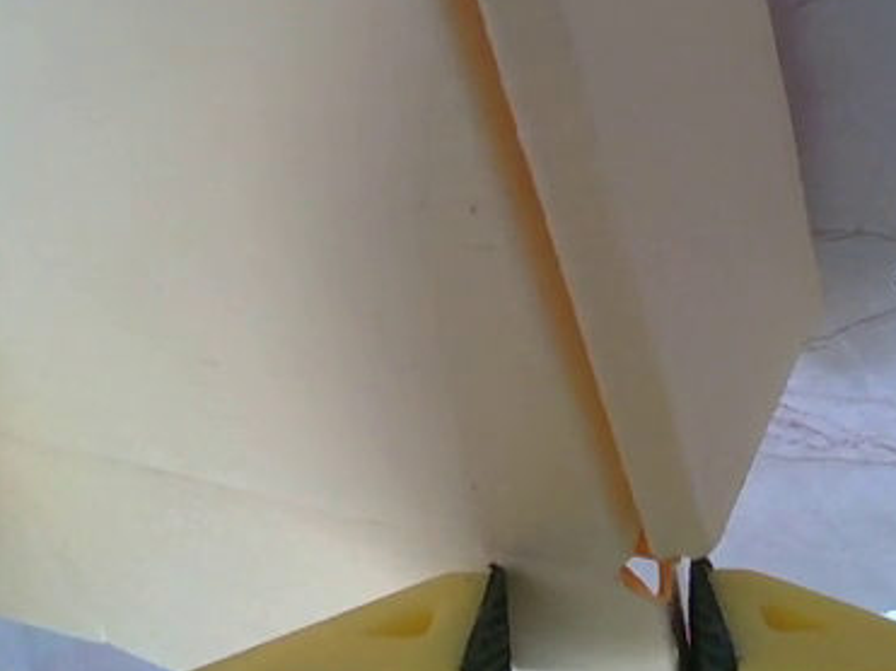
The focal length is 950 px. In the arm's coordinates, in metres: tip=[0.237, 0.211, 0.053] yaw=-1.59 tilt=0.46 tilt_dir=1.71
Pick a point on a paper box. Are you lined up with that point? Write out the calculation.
Paper box: pixel (187, 114)
Where the gripper would land: (598, 619)
Error right in the picture ≈ -0.041 m
Error up in the picture ≈ 0.046 m
Picture right, in the arm's axes = (cos(yaw), sin(yaw)) = (cos(-1.59), sin(-1.59)) = (-0.019, -1.000)
Picture up, in the arm's axes = (-sin(yaw), cos(yaw)) = (1.000, -0.019)
Move = error right × picture right + error up × picture up = -0.041 × (-0.019, -1.000) + 0.046 × (1.000, -0.019) = (0.047, 0.040) m
New position = tip + move = (0.237, 0.211) + (0.047, 0.040) = (0.284, 0.251) m
Length of the move = √(0.047² + 0.040²) = 0.062 m
Lined up (within 0.02 m)? 0.062 ≥ 0.02, so no
